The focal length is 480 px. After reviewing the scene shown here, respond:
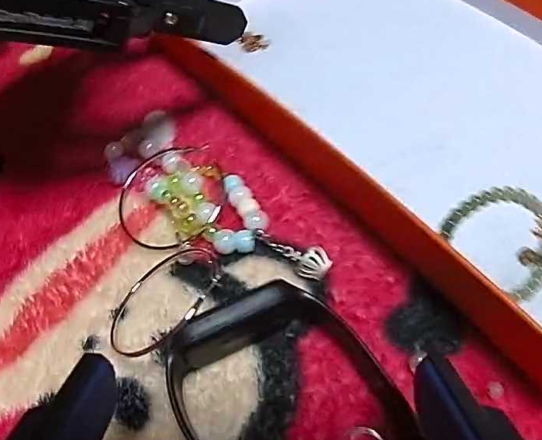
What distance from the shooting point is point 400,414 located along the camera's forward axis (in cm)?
14.4

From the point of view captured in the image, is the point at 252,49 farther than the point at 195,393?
Yes

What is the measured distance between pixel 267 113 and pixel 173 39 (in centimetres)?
9.1

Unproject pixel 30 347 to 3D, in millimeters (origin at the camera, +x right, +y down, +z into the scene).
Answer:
(-98, 51, 171)

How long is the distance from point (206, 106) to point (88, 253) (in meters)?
0.099

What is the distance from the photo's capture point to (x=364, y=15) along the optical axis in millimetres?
278

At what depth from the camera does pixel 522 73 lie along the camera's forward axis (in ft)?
0.770

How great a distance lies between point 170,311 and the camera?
17.5 cm

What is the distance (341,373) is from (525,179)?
121 mm

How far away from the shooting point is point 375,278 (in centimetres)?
17.6

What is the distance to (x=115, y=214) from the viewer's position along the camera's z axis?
20.7cm

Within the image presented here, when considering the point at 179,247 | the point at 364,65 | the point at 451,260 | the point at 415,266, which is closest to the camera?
the point at 451,260

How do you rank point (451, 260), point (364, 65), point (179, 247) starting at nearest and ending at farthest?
1. point (451, 260)
2. point (179, 247)
3. point (364, 65)

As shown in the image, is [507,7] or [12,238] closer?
[12,238]

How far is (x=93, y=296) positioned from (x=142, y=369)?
0.040 m

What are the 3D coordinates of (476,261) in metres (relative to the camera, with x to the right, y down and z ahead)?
(0.080, 0.016, 0.173)

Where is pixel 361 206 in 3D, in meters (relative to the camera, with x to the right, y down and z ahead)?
(0.035, -0.005, 0.181)

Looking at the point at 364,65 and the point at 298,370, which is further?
the point at 364,65

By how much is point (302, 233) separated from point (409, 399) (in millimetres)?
77

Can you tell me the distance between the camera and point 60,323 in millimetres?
176

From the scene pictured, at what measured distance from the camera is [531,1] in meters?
0.243

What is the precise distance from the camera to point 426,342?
160 millimetres

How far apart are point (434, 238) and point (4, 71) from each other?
1.045 ft
